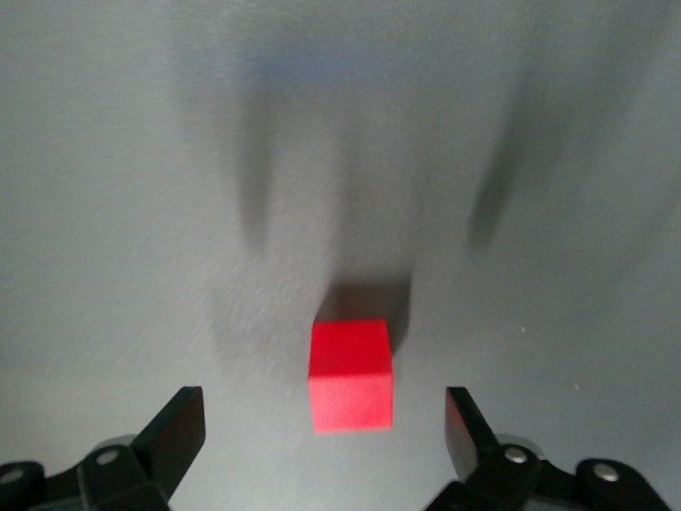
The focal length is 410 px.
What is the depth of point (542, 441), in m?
0.240
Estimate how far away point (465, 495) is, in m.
0.083
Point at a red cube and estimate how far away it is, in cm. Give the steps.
Position in the image: (351, 376)
Edges: (346, 321), (354, 431)
Apparent span = √((354 - 346)² + (431 - 321)²) = 110 px
True span ≈ 4.8 cm
Distance = focal length × true span / apparent span = 410 × 4.8 / 110 = 17.9 cm
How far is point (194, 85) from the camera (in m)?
0.140
